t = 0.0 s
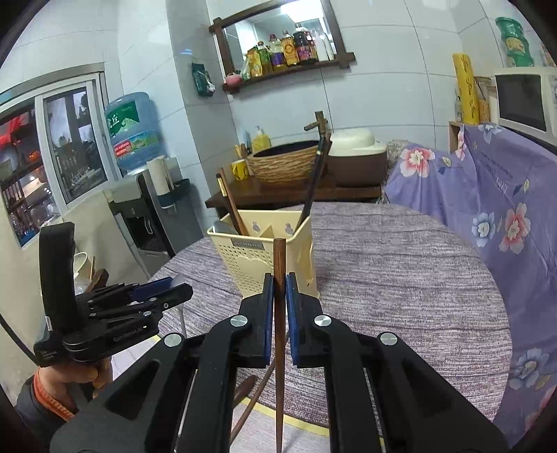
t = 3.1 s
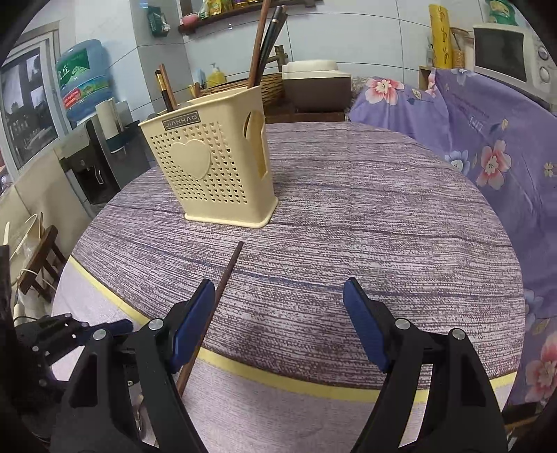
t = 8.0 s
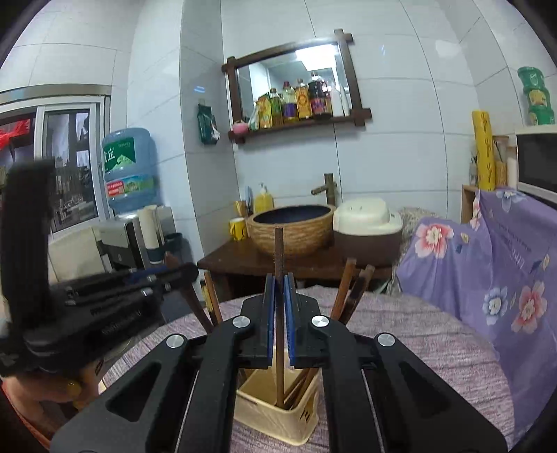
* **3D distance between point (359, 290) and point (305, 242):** 59.9 cm.
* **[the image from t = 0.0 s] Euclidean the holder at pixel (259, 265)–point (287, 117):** 105.8 cm.
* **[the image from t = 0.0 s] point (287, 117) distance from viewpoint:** 110.8 cm.
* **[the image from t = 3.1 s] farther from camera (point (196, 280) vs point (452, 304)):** Point (196, 280).
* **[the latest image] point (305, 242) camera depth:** 75.8 cm.
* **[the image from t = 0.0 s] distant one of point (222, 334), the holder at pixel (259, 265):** The holder at pixel (259, 265).
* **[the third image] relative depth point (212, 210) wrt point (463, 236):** 51.8 cm.
